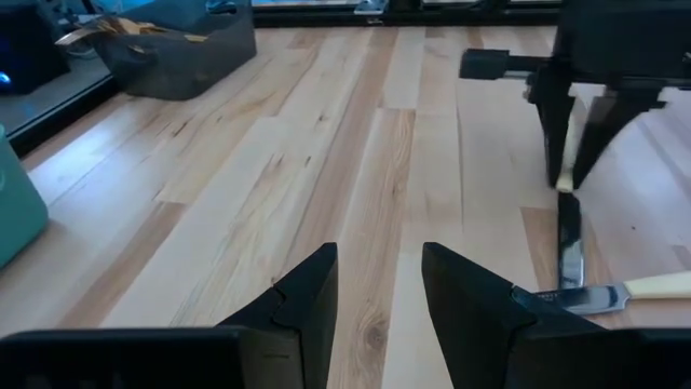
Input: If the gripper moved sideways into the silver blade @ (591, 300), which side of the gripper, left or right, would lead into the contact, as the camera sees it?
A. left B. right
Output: B.
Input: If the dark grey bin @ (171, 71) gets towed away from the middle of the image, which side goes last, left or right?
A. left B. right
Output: B.
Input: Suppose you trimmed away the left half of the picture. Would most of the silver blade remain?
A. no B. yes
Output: B.
